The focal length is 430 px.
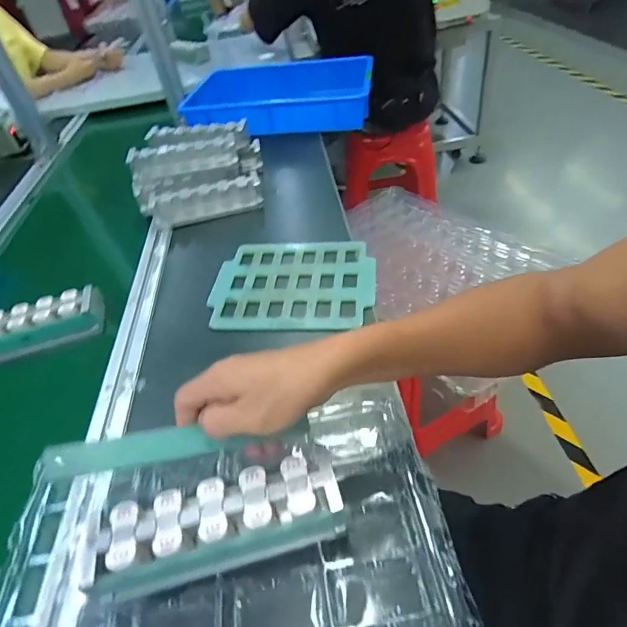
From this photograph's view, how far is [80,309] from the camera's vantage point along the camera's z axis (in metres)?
0.581

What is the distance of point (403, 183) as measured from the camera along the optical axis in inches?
82.52

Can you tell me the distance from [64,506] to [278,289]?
13.41 inches

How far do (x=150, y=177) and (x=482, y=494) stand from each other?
3.453 ft

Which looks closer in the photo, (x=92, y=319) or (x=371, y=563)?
(x=371, y=563)

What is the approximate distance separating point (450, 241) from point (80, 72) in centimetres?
140.9

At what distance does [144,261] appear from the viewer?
2.219 ft

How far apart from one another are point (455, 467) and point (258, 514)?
92.4 centimetres

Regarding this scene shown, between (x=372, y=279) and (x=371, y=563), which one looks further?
(x=372, y=279)

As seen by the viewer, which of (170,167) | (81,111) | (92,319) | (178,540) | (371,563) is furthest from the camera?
(81,111)

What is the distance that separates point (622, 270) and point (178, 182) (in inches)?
27.85

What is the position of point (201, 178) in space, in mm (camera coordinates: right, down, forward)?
(-205, -247, 788)

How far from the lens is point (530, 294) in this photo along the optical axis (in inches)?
13.16

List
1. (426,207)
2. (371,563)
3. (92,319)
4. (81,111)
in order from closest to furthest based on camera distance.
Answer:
(371,563) → (92,319) → (426,207) → (81,111)

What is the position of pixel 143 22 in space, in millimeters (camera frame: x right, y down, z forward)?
(-364, -622, 921)

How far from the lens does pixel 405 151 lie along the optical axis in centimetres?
160.6

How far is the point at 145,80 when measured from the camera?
152.3 cm

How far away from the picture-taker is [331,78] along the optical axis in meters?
1.148

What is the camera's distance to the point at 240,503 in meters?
0.325

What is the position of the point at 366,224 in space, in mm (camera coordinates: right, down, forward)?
(127, -214, 1036)

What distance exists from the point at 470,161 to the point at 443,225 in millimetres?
1617

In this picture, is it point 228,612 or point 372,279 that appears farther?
point 372,279

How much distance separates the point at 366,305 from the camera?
55.3 cm
